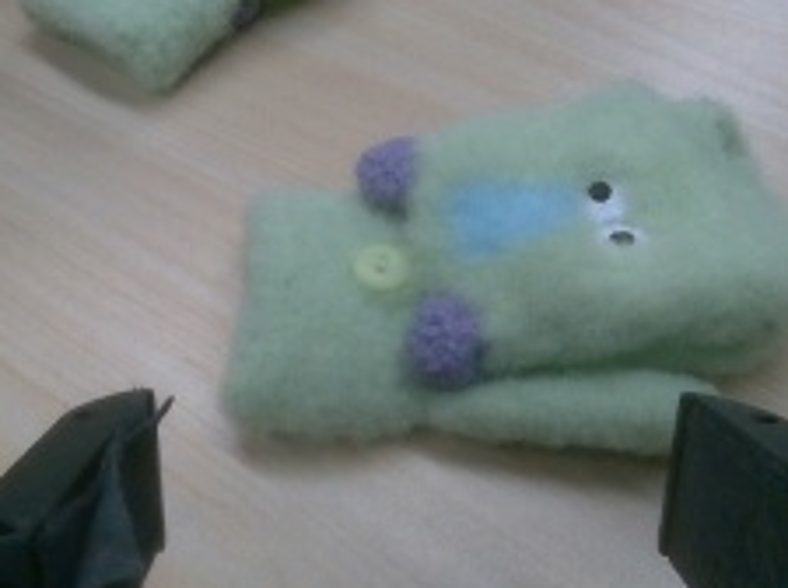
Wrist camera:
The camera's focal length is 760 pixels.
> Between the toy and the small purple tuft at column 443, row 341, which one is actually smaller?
small purple tuft
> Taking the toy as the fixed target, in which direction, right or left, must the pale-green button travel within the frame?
right
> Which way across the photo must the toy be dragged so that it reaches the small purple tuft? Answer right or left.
left
